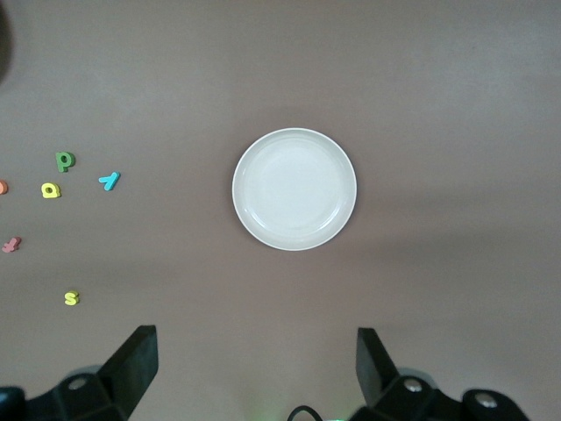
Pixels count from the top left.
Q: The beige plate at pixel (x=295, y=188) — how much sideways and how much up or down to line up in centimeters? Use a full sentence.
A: To center the beige plate at pixel (x=295, y=188) on the tool axis, the gripper moves 3.6 centimeters right and 5.2 centimeters up.
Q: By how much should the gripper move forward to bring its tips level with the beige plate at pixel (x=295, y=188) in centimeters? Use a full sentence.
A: Along the tool axis, the beige plate at pixel (x=295, y=188) sits beyond the tool tip by 40.5 centimeters.
